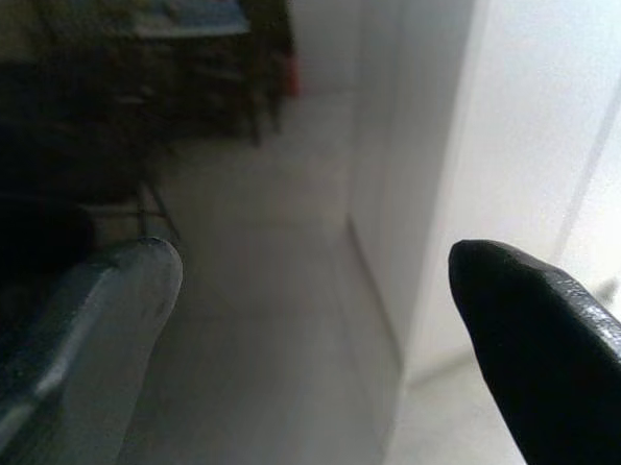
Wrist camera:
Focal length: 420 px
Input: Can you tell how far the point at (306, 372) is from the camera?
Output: 854 mm
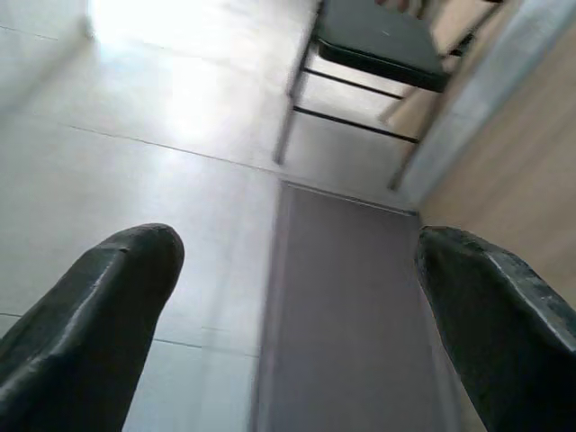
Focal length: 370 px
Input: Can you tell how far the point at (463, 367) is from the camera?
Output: 79 mm
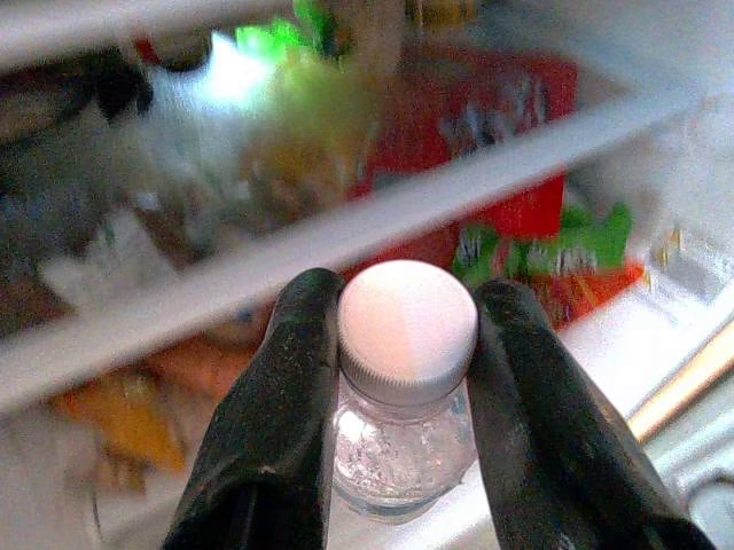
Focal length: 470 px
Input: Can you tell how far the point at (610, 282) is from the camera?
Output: 380 mm
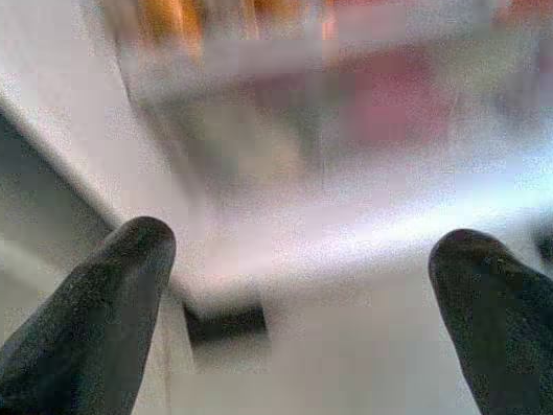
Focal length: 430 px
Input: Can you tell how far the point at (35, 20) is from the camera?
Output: 213 mm
